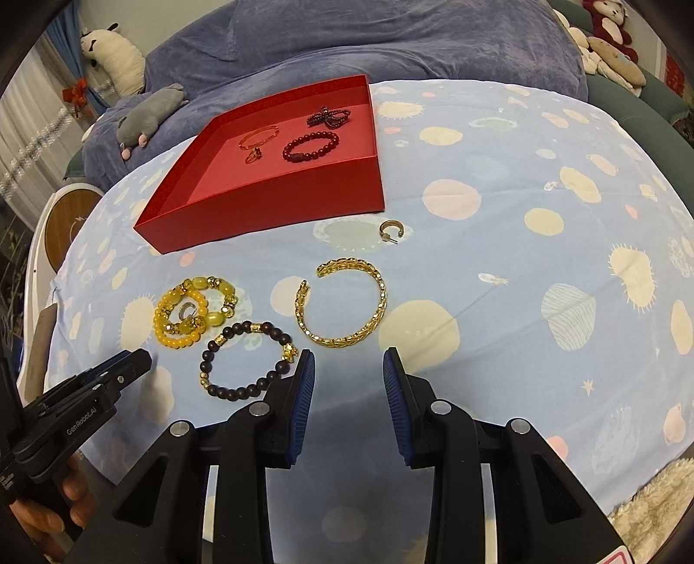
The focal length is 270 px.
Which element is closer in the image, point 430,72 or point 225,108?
point 430,72

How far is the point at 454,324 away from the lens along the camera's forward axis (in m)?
0.14

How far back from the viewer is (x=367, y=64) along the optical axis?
0.63 m

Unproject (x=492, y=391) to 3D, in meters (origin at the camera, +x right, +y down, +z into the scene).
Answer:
(0.076, 0.052, 0.120)

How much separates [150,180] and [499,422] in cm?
60.8

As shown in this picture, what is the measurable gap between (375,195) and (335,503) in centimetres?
19.6

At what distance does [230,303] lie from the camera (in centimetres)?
18.4

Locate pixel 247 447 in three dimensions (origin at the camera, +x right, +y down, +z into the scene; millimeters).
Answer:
(-27, 42, 60)

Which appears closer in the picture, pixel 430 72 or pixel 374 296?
pixel 374 296

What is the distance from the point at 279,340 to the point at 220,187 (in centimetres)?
22.2

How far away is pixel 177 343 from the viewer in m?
0.18

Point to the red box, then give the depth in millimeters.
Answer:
(277,203), 190 millimeters

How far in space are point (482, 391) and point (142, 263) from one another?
0.35 m

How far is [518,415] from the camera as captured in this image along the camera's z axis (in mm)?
110

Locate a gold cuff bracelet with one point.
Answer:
(382, 299)

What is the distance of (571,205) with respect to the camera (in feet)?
0.54

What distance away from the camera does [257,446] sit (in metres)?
0.06

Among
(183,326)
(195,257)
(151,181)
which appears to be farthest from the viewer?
(151,181)

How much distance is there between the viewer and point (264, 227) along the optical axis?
0.21 m

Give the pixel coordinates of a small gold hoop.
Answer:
(391, 229)

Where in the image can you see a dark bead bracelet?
(236, 392)
